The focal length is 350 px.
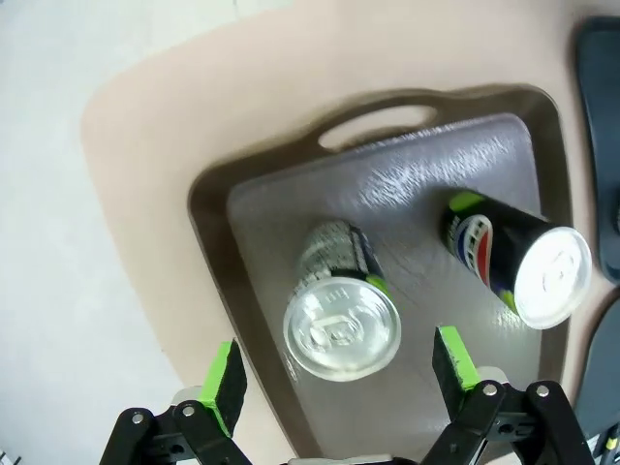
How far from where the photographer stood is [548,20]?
0.206m

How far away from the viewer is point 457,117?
0.229 meters

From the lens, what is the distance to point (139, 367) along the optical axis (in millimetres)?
314

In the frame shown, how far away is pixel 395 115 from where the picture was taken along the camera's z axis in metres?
0.231

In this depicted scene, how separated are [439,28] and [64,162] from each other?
330 millimetres

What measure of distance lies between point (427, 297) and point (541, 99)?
183 millimetres

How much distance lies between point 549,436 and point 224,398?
0.104m

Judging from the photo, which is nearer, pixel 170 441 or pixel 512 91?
pixel 170 441

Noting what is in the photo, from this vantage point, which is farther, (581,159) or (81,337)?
(81,337)

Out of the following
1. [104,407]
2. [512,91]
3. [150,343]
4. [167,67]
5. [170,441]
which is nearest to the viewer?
[170,441]

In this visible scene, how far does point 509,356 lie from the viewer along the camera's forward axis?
29.3 cm

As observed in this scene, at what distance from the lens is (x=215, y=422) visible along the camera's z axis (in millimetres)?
96

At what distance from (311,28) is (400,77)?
0.242 feet

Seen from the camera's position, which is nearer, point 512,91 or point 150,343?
point 512,91

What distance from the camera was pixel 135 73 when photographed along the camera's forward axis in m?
0.233

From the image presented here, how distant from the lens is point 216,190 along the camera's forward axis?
244 mm

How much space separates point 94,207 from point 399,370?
309 millimetres

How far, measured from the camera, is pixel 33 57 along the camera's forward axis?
0.226m

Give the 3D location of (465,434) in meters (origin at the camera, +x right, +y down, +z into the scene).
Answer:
(0.039, 0.050, 0.073)

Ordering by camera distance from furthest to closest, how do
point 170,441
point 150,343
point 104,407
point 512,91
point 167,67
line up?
point 104,407
point 150,343
point 167,67
point 512,91
point 170,441

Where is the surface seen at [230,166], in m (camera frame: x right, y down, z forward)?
(-0.053, -0.048, 0.228)

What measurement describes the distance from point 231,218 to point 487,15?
25.9cm

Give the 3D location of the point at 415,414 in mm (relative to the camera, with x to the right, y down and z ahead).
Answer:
(107, 180, 316)
